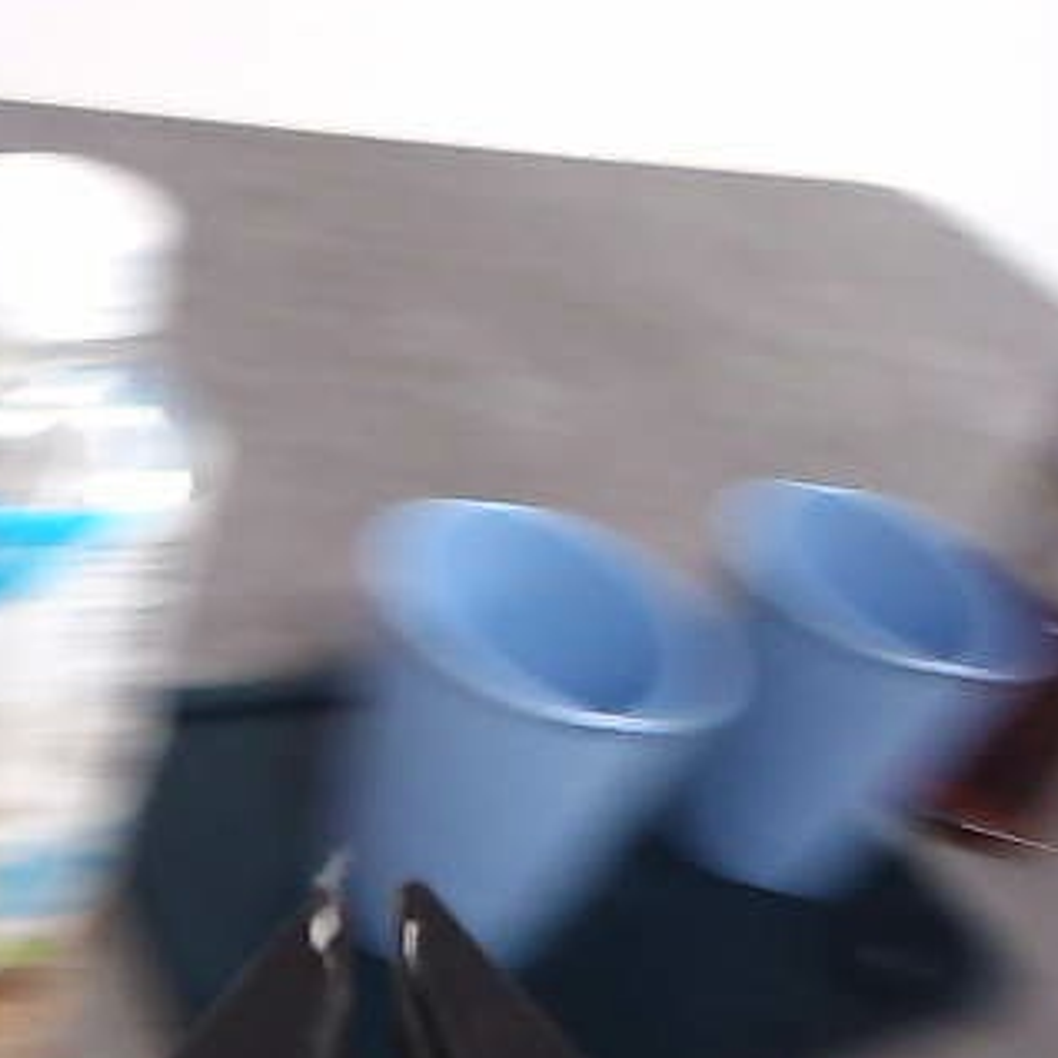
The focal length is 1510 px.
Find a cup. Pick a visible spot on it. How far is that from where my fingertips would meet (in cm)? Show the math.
Where the fingertips would meet: pixel (387, 934), depth: about 12.3 cm
Cup: pixel (876, 703), depth: about 41.9 cm
Ahead = object depth - fingertip depth = 41.9 - 12.3 = 29.6 cm
Right of the fingertips: about 13.8 cm
Down from the fingertips: about 0.7 cm
Distance = sqrt(ahead^2 + right^2 + down^2) = sqrt(29.6^2 + 13.8^2 + 0.7^2) = 32.7 cm
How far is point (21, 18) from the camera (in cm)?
73.6
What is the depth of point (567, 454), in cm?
66.5
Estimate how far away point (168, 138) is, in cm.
79.6
